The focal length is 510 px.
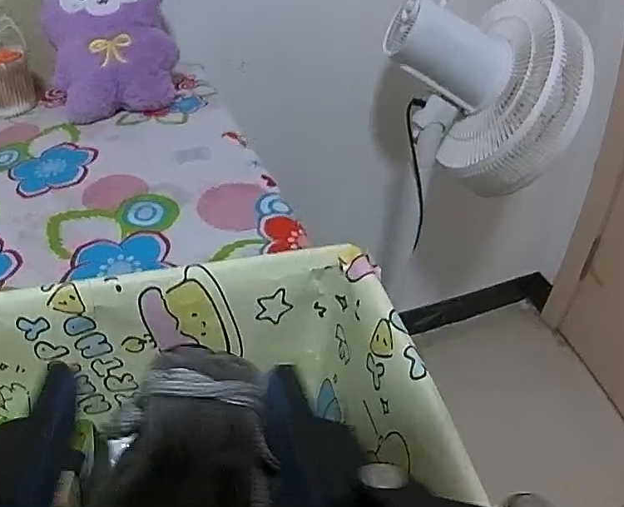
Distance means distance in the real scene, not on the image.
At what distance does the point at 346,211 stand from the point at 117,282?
758mm

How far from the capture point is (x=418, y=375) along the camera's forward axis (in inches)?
5.57

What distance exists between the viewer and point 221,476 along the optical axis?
4.95 inches

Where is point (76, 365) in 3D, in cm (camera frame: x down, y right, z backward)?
(4.2, -8.4, -17.0)

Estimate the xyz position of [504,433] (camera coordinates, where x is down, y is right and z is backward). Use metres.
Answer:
(0.390, 0.455, -1.055)

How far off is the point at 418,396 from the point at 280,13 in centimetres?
63.1

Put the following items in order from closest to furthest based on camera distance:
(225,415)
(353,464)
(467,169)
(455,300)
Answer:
(353,464)
(225,415)
(467,169)
(455,300)

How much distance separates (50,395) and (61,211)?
1.011 ft

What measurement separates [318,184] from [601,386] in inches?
36.73

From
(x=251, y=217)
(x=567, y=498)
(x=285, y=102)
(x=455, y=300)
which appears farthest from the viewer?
(x=455, y=300)

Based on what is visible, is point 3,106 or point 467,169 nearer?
point 3,106

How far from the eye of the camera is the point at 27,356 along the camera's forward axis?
160 millimetres

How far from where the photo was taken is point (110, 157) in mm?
425

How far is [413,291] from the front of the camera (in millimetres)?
1120

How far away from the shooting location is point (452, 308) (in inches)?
48.72

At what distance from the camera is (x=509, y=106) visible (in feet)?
1.904

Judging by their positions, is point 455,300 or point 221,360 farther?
point 455,300

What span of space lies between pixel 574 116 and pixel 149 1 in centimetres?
50.0

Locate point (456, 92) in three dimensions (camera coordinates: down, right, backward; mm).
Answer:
(-200, 195, -623)

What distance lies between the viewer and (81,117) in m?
0.475

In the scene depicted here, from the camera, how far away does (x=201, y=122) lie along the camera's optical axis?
1.590 ft

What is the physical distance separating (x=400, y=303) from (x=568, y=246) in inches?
19.14
